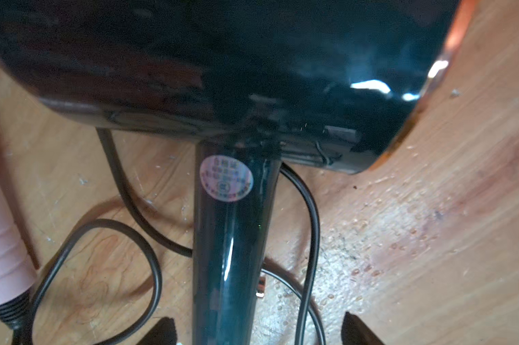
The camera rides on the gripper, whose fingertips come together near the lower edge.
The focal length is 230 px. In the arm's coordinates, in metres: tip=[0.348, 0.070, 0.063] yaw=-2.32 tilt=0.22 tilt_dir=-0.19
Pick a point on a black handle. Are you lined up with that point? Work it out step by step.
Black handle: pixel (229, 264)
Going straight down, the gripper lands at: (271, 264)
Offset right in the picture ≈ -0.013 m
Offset up in the picture ≈ 0.027 m
Picture right, in the arm's axes = (cos(yaw), sin(yaw)) = (cos(-2.32), sin(-2.32)) = (-0.681, -0.732)
Picture up, in the arm's axes = (-sin(yaw), cos(yaw)) = (0.732, -0.681)
Move = offset right × picture right + offset up × picture up = -0.013 × (-0.681, -0.732) + 0.027 × (0.732, -0.681) = (0.029, -0.009) m
New position = tip + move = (0.348, 0.070) + (0.029, -0.009) = (0.377, 0.061) m
Length of the move = √(0.029² + (-0.009)²) = 0.030 m
Lined up (within 0.02 m)? 0.030 ≥ 0.02, so no
